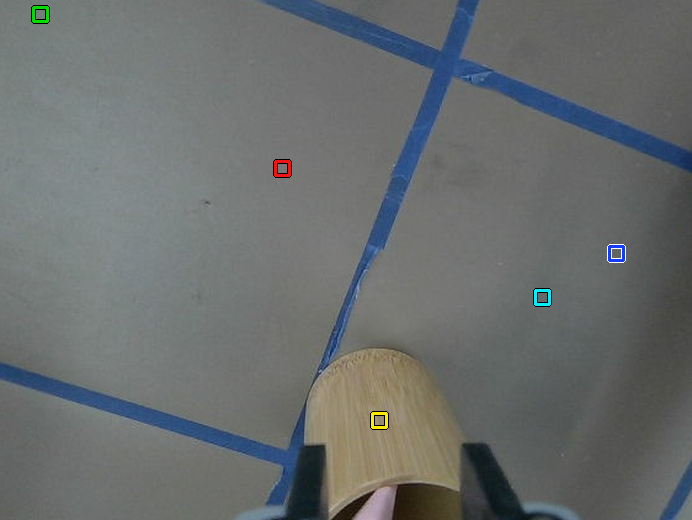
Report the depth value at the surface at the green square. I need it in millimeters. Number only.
283
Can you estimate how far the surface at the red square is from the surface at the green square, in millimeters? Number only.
139
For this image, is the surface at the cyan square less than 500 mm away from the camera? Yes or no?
yes
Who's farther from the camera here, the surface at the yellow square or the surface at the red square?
surface at the red square
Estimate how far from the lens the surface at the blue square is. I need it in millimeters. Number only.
319
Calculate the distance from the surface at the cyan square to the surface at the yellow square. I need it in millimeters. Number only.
133
